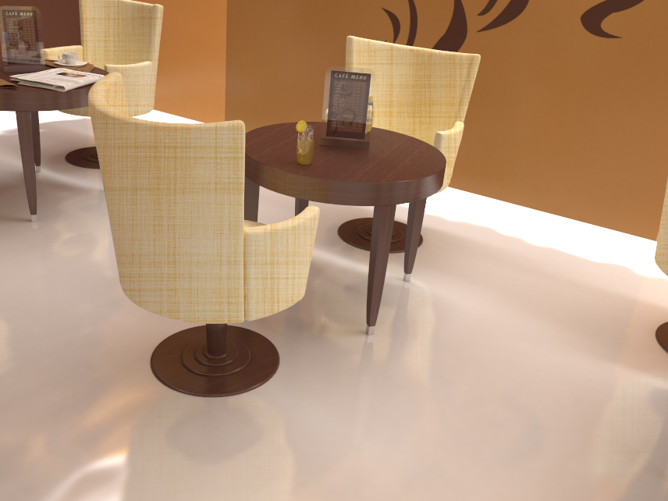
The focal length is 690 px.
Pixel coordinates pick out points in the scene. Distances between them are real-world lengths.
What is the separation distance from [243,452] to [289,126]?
1.58 m

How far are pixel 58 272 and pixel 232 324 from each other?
35.3 inches

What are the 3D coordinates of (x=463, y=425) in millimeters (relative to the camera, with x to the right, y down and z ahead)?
(446, 605, 2380)

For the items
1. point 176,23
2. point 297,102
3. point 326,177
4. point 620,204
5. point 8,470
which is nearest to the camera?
point 8,470

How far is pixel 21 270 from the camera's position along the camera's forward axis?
124 inches

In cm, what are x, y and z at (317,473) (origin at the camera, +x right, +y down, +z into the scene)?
(-5, 68, 212)

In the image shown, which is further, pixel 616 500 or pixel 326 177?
pixel 326 177

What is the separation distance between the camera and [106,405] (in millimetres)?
2334

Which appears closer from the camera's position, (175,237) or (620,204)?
(175,237)

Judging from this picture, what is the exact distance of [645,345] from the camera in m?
2.98

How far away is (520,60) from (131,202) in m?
2.68

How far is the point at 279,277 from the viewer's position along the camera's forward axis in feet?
7.23

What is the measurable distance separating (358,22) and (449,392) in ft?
8.89

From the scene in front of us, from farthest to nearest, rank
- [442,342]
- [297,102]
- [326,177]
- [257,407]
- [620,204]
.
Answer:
[297,102]
[620,204]
[442,342]
[326,177]
[257,407]

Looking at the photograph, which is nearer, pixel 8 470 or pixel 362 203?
pixel 8 470

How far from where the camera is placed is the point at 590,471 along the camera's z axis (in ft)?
7.27

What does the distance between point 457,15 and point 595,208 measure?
54.5 inches

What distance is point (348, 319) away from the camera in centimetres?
298

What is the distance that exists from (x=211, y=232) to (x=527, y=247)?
235cm

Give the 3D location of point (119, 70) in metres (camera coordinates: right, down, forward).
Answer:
(-1.28, -1.07, 4.16)

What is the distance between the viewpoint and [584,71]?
148 inches

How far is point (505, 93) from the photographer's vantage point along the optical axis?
4.04 m

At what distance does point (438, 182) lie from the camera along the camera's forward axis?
9.13 ft
